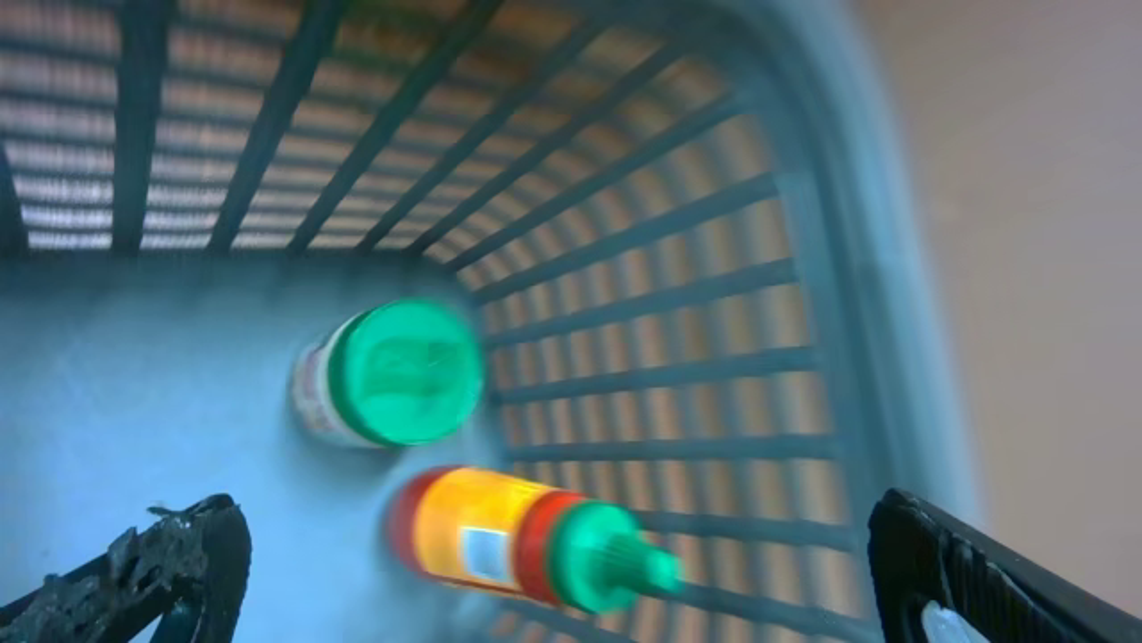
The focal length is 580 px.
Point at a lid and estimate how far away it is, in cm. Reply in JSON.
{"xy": [405, 358], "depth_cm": 25.5}
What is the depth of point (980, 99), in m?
0.352
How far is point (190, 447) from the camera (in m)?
0.274
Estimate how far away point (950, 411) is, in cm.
21.5
